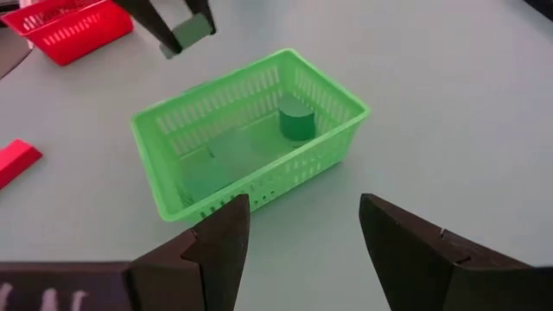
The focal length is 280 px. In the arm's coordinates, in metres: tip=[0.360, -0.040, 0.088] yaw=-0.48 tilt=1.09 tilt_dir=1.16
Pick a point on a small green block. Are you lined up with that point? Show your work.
Small green block: pixel (208, 178)
Spot straight below the gripper: (314, 282)
Offset right in the image: about -0.069 m
Offset up in the image: about 0.062 m
Image right, in the arm's axes = (cos(yaw), sin(yaw)) = (cos(-0.48), sin(-0.48)) = (0.887, -0.462)
Image up, in the arm's axes = (-sin(yaw), cos(yaw)) = (0.462, 0.887)
Move = offset right * image right + offset up * image up = -0.069 * (0.887, -0.462) + 0.062 * (0.462, 0.887) = (-0.033, 0.087) m
Target = tip + move = (0.360, -0.040) + (-0.033, 0.087) = (0.327, 0.047) m
Distance to move = sqrt((-0.033)^2 + 0.087^2) = 0.093 m
Lined up (within 0.02 m)? 0.093 >= 0.02, so no
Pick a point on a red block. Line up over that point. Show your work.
Red block: pixel (20, 155)
Spot straight below the gripper: (314, 282)
Offset right in the image: about -0.274 m
Offset up in the image: about 0.121 m
Image right, in the arm's axes = (cos(yaw), sin(yaw)) = (cos(-0.48), sin(-0.48)) = (0.887, -0.462)
Image up, in the arm's axes = (-sin(yaw), cos(yaw)) = (0.462, 0.887)
Move = offset right * image right + offset up * image up = -0.274 * (0.887, -0.462) + 0.121 * (0.462, 0.887) = (-0.187, 0.234) m
Target = tip + move = (0.360, -0.040) + (-0.187, 0.234) = (0.173, 0.194) m
Distance to move = sqrt((-0.187)^2 + 0.234^2) = 0.300 m
Lined up before the move (within 0.02 m)? 0.300 >= 0.02, so no
